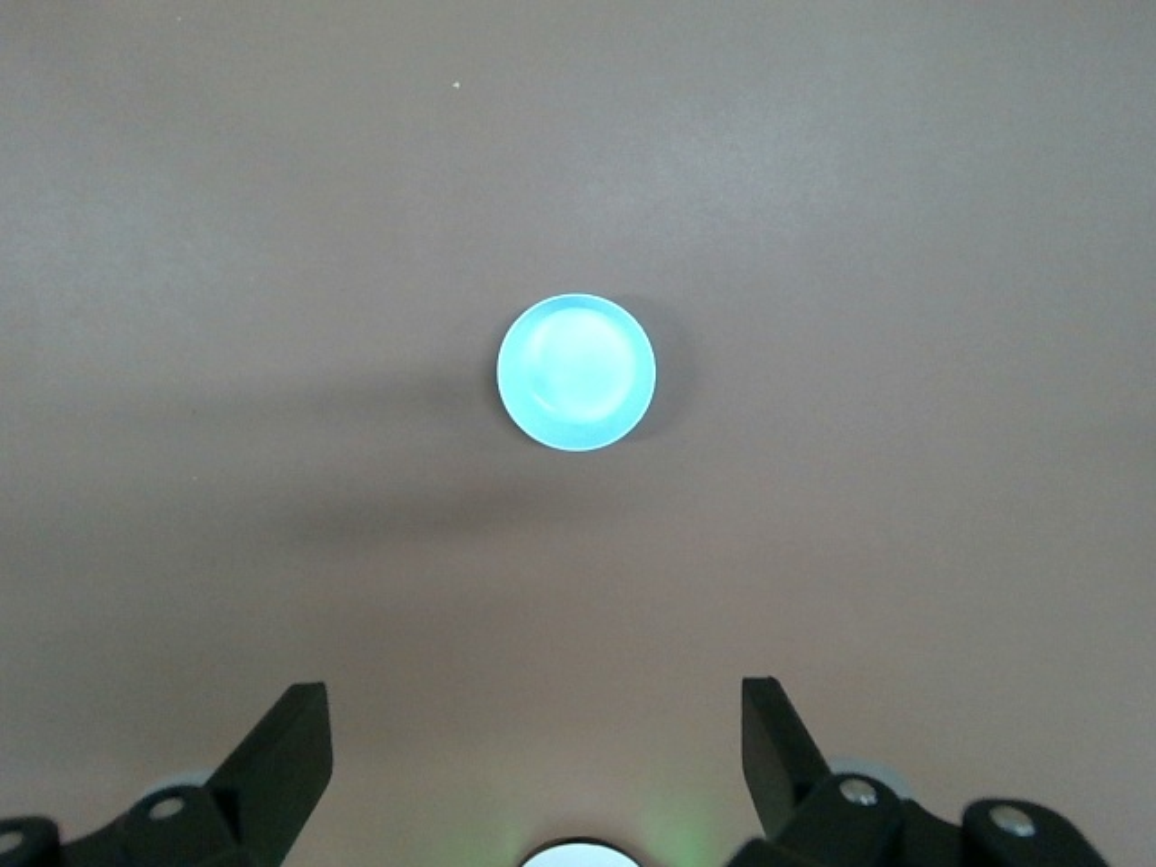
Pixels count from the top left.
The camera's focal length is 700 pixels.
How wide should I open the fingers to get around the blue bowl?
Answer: 12.5 centimetres
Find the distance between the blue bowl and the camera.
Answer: 57.4 centimetres
